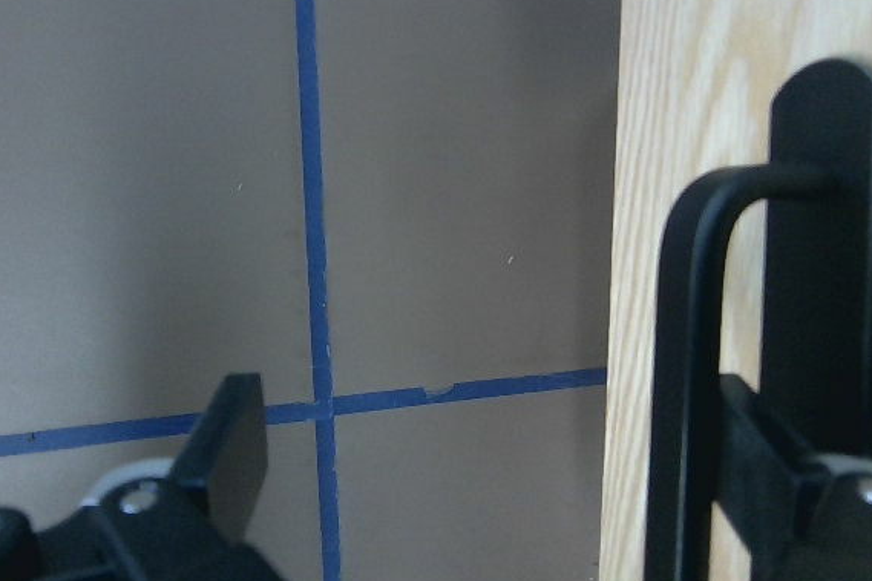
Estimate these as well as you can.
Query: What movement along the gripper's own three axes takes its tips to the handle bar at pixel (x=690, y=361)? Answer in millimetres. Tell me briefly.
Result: Looks like 39 mm right, 17 mm up and 21 mm back.
